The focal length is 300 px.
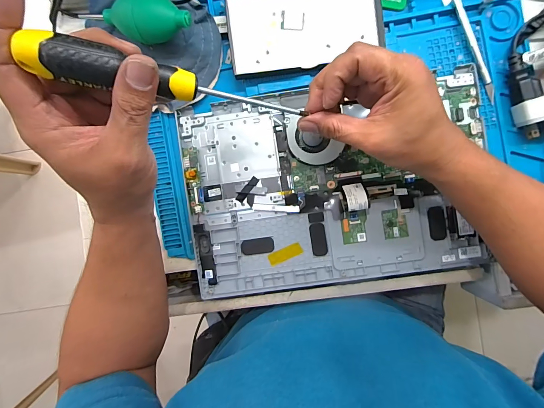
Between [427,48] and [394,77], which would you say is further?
[427,48]

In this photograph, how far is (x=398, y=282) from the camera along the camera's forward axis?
0.39m

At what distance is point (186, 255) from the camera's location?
380 millimetres

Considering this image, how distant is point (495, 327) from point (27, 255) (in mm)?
1818

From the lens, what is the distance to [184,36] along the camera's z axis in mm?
359

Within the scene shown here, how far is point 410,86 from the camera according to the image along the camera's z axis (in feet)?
0.74

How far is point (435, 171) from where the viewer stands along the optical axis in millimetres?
264

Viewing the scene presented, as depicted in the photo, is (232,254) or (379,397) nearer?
(379,397)

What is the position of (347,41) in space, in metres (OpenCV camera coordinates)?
(0.090, -0.193, 0.355)

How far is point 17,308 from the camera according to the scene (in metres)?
1.29

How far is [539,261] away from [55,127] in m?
0.40

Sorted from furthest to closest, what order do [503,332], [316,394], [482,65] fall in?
[503,332] → [482,65] → [316,394]

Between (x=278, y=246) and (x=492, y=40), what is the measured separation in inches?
14.15

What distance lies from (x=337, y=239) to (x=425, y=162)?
5.68 inches

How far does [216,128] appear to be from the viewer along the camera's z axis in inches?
14.57

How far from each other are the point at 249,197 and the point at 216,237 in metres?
0.07

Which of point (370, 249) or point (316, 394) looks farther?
point (370, 249)

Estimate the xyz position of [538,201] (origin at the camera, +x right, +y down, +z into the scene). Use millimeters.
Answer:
(229, -2, 257)

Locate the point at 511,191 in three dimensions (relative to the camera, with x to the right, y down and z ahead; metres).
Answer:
(0.205, -0.011, 0.255)

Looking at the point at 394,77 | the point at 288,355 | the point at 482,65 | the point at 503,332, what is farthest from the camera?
the point at 503,332

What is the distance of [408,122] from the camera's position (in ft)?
0.77

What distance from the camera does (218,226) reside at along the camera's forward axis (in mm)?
374

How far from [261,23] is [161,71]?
0.21 m
